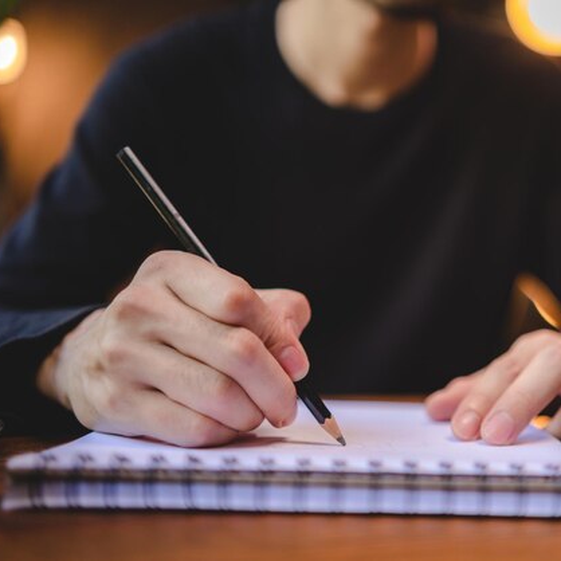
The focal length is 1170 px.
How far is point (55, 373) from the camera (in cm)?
53.4
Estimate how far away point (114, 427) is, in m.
0.463
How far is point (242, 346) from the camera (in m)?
0.437
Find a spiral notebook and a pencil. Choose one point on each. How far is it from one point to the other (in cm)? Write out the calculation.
Spiral notebook: pixel (329, 471), depth ~ 40.6 cm
Pencil: pixel (204, 254), depth ~ 46.5 cm
Offset across the image ~ 9.4 cm
Depth offset = 46.5 - 40.6 = 5.9 cm
Straight-line distance = sqrt(offset across the image**2 + depth offset**2) = sqrt(9.4**2 + 5.9**2) = 11.1 cm
